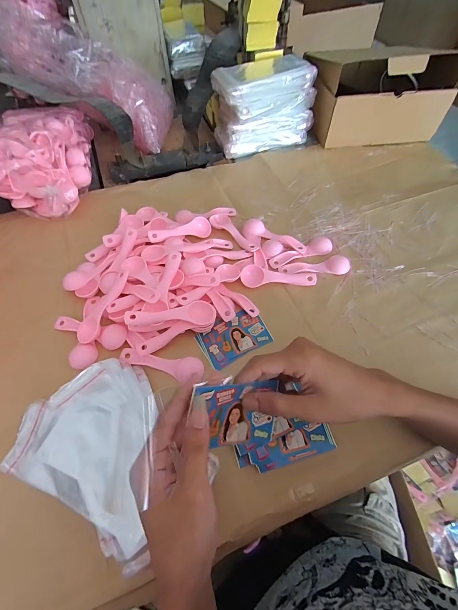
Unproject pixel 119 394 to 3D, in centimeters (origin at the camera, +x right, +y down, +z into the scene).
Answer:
(-12.8, 10.4, 33.4)

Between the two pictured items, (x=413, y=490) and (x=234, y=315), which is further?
(x=413, y=490)

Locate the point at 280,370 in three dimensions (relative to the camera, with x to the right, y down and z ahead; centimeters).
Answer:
(4.5, 5.8, 25.2)

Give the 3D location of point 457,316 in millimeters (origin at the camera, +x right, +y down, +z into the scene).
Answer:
(325, 17, 407)

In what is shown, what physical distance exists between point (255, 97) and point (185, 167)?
191mm

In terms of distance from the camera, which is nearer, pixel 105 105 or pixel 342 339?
pixel 342 339

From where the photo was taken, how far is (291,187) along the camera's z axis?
1.885ft

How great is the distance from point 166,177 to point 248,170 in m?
0.173

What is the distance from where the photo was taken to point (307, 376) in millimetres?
245

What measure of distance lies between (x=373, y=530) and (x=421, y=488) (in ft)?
1.159

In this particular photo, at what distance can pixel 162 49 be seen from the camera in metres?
0.672

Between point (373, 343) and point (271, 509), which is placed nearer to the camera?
point (271, 509)

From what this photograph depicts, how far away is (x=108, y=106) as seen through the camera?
1.828 feet

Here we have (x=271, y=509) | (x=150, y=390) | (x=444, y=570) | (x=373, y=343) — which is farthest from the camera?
(x=444, y=570)

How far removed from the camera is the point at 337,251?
47.4 cm

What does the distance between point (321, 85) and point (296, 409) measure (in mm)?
656

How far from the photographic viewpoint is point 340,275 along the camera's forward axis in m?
0.452

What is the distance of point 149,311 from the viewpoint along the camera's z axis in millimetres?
377

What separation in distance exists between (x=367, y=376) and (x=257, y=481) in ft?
0.537

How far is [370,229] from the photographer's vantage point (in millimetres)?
498

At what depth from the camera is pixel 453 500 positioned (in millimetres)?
739

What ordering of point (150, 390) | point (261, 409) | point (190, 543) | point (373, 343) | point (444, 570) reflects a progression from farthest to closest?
1. point (444, 570)
2. point (373, 343)
3. point (150, 390)
4. point (261, 409)
5. point (190, 543)

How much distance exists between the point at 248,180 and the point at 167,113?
0.273 meters
